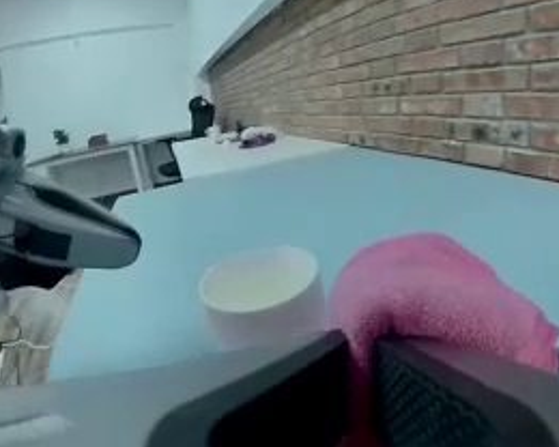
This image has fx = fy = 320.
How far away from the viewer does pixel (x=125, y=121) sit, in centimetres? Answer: 412.0 centimetres, roughly.
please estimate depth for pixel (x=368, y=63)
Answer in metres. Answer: Close to 0.918 metres.
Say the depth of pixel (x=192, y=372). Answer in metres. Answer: It's about 0.083 metres away.
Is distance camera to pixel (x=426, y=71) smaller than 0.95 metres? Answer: Yes
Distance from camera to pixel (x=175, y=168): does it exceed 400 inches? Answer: No
